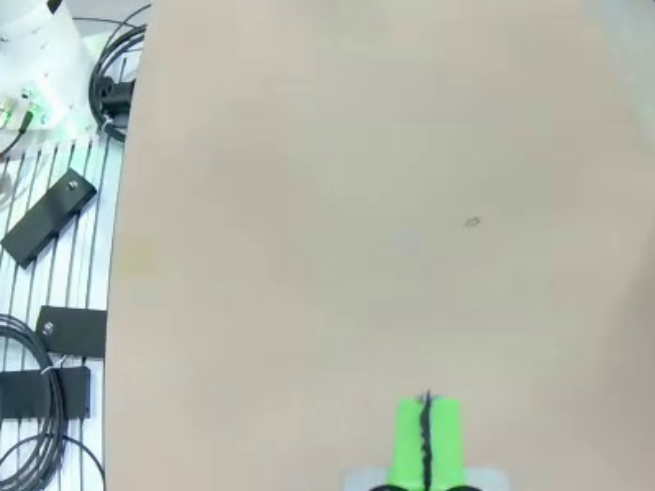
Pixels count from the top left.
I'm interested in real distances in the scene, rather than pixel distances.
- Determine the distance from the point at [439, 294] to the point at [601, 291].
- Somewhere around 15.9 centimetres.
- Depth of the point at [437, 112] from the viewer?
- The camera is 62.6 centimetres from the point at [437, 112].
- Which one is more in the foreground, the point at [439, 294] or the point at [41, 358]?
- The point at [439, 294] is in front.
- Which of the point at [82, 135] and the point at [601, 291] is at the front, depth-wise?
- The point at [601, 291] is nearer.
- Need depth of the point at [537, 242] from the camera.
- Approximately 54.1 centimetres.
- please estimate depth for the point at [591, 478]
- 43.0 centimetres or so.
